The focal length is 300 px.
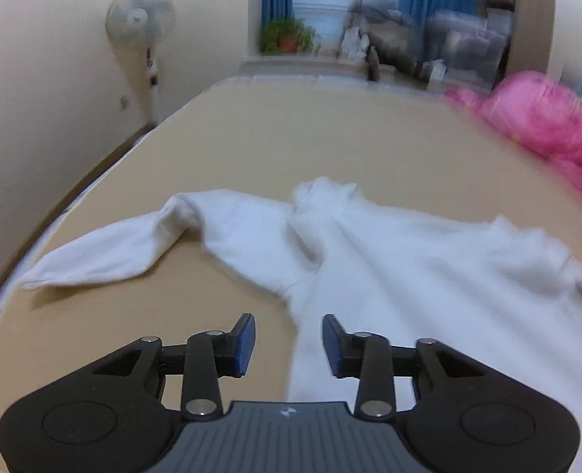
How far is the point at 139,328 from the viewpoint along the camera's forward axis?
0.265 metres

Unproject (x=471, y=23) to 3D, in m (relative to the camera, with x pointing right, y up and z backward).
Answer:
(1.283, 1.551, -1.427)

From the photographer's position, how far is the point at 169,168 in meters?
0.538

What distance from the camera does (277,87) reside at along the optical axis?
111.8cm

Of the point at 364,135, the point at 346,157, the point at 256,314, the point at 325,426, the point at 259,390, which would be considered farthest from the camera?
the point at 364,135

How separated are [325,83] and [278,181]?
0.936m

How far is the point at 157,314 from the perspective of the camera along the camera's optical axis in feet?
0.919

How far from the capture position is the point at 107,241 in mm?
339

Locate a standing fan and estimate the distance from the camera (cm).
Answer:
(141, 19), 121.8 cm

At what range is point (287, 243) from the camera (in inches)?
13.90

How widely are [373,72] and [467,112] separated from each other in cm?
80.5

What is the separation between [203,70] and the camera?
5.713 feet

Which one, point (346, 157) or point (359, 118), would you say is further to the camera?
point (359, 118)

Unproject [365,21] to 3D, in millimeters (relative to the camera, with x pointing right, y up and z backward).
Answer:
(528, 1550, -1677)

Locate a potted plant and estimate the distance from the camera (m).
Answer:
(287, 35), 1.870 m

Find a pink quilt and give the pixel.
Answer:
(559, 121)

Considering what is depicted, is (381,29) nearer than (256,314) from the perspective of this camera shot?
No

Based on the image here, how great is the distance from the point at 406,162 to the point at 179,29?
6.018 feet

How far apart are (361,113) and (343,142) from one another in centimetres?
28.1

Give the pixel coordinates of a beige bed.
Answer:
(339,133)

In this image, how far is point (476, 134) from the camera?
843mm
